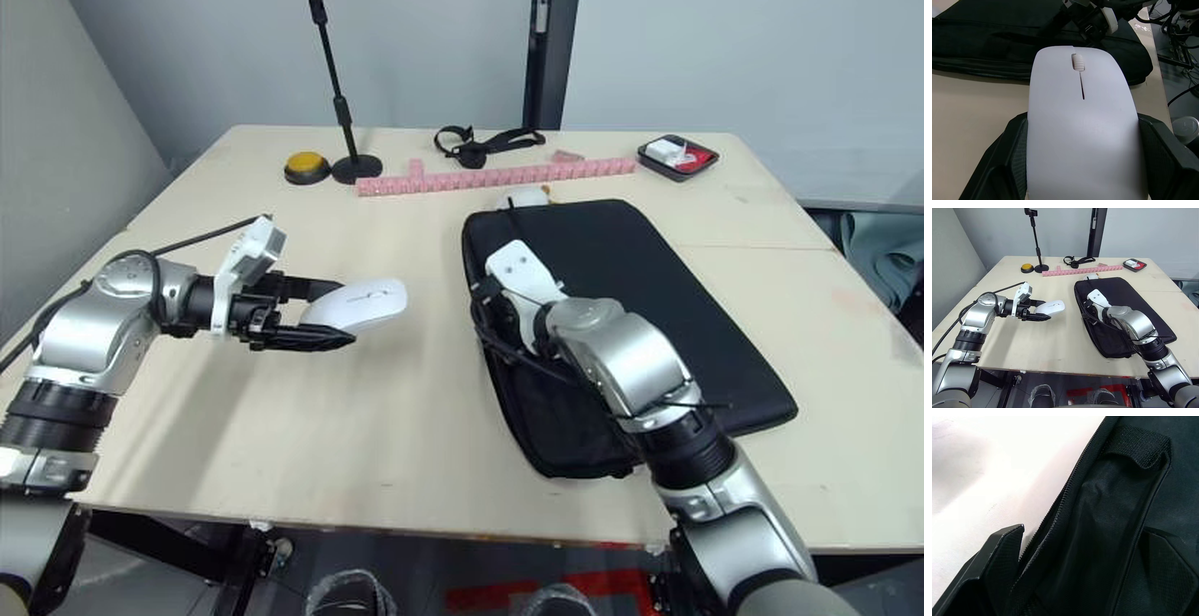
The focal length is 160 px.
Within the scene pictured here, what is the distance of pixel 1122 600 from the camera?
8.4 centimetres

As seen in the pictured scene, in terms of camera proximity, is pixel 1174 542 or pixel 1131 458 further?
pixel 1131 458

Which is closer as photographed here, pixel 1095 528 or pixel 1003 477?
pixel 1095 528

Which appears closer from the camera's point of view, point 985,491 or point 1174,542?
point 1174,542

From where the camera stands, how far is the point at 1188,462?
10.8cm

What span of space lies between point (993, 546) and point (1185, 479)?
12.1 centimetres

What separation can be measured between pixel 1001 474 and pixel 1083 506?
0.080 metres

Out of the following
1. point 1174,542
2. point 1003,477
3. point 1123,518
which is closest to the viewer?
point 1174,542

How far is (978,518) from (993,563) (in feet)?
0.223

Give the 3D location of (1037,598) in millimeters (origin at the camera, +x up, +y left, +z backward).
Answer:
(-45, 15, -88)

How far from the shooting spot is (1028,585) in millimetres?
86

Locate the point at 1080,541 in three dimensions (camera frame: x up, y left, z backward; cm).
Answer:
(-1.5, -0.9, -9.4)

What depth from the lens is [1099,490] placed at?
4.01 inches

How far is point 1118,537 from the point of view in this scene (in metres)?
0.095

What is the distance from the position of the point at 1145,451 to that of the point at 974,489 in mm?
127

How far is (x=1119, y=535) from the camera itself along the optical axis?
95mm

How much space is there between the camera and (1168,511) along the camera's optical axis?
0.101 metres

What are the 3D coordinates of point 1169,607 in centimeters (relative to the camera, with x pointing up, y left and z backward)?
(-3.8, -4.4, -6.7)

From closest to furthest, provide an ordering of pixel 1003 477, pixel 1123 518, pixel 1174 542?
pixel 1174 542, pixel 1123 518, pixel 1003 477

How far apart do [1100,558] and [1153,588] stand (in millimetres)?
29

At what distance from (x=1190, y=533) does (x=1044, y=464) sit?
0.117 meters

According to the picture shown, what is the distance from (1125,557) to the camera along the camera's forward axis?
8.8cm

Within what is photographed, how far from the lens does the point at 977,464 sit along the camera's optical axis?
0.459 feet
